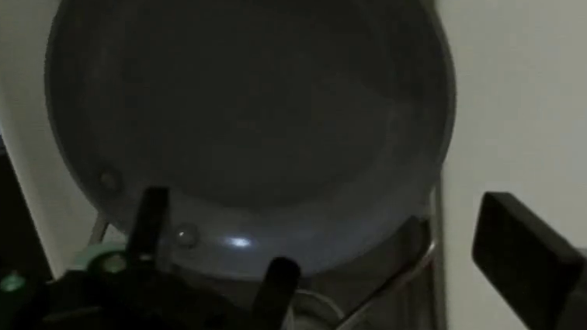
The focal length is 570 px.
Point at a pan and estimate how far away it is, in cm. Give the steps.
Position in the image: (251, 68)
Edge pixels: (47, 103), (452, 69)
Span in pixels = sqrt((452 - 47)**2 + (103 - 69)**2) = 406 px
Real span ~ 20.3 cm
Depth = focal length * real span / span in pixels = 570 * 20.3 / 406 = 28.5 cm
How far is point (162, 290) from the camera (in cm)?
9.8
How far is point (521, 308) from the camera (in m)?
0.136
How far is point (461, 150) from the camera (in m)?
0.378
